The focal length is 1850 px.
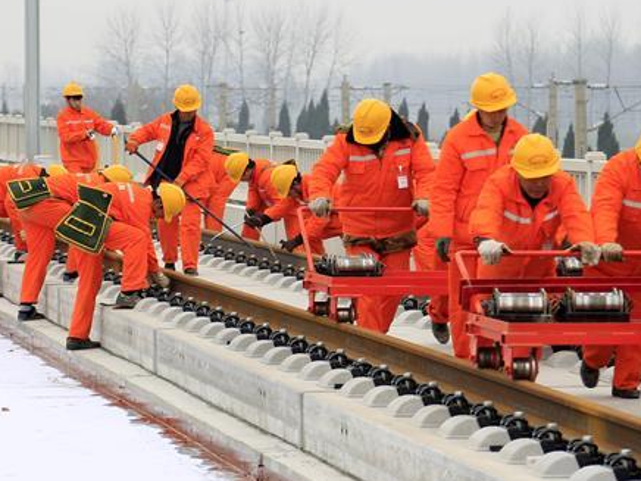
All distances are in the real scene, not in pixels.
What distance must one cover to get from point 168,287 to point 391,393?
5.28 metres

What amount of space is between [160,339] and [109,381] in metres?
0.52

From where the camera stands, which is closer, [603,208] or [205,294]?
[603,208]

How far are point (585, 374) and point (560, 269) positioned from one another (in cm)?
72

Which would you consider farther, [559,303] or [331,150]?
[331,150]

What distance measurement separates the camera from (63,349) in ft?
47.9

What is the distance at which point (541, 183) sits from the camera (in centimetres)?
1054

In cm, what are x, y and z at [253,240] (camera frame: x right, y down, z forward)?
(-76, 0, 2085)

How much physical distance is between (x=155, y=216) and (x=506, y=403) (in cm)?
686

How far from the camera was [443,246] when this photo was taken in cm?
1116

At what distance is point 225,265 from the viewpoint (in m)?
19.9

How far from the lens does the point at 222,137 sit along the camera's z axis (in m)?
31.4

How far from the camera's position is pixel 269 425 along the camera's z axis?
10851 millimetres

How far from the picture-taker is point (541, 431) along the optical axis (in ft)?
28.9

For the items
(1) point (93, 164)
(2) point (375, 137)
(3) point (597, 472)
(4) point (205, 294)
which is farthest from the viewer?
(1) point (93, 164)

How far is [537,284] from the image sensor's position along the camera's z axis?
33.5 feet

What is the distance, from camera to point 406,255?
1321 centimetres

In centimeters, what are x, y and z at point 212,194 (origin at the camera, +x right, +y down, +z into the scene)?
(-110, -46, 1870)

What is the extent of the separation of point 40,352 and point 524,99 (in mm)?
19339

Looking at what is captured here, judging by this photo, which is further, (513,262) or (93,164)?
(93,164)

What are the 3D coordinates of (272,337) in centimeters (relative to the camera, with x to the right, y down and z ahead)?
(-33, 66, 1263)

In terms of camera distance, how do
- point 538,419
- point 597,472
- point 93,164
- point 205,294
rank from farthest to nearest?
point 93,164
point 205,294
point 538,419
point 597,472

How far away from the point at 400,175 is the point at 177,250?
22.1ft
